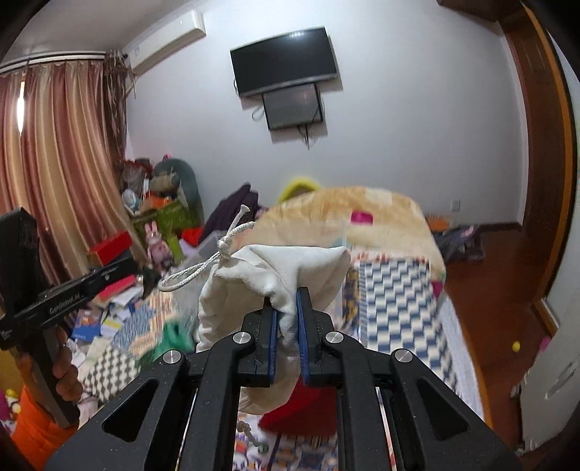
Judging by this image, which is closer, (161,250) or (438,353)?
(438,353)

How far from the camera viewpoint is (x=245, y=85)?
1.337 meters

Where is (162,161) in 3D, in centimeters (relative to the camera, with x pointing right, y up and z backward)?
(-111.1, 72.4, -176.3)

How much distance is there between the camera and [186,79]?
1.432 meters

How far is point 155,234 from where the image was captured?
3.648 ft

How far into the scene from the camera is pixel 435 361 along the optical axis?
177 millimetres

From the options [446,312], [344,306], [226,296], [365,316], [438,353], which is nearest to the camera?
[226,296]

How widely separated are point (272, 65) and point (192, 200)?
1255 millimetres

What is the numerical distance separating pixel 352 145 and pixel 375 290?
55.68 inches

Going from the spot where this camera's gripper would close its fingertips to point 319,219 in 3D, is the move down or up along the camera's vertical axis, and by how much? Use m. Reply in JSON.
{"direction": "up", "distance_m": 0.118}

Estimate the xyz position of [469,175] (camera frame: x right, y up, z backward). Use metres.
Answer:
(1.489, 0.515, -1.273)

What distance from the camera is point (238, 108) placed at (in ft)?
4.902

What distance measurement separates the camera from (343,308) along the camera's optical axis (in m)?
0.292

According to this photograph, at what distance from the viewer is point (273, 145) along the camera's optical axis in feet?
5.197

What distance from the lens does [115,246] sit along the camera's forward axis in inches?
39.21

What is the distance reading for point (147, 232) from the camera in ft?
3.634

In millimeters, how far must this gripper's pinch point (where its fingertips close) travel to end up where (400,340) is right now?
183

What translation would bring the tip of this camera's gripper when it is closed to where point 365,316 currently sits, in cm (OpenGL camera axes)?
(10.7, -6.3, -14.1)

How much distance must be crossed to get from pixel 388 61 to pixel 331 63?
429 millimetres

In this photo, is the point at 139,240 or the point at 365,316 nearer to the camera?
the point at 365,316

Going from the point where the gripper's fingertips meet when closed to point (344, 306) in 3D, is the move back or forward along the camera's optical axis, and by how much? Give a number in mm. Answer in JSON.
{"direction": "forward", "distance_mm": 166}

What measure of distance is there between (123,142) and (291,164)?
1.751 metres

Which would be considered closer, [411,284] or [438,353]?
[438,353]

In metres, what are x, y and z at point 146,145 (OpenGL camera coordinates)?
(-1.364, 0.946, -1.787)

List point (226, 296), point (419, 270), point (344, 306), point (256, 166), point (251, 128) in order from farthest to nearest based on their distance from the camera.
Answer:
point (256, 166) → point (251, 128) → point (419, 270) → point (344, 306) → point (226, 296)

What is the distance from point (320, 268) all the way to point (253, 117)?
1.697m

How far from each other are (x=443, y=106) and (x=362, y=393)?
6.147 ft
